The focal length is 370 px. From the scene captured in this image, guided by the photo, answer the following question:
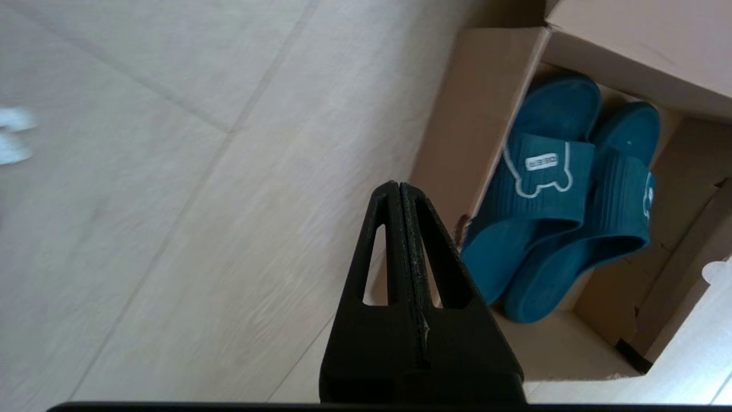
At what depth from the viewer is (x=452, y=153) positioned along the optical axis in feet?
0.95

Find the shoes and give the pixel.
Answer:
(549, 194)
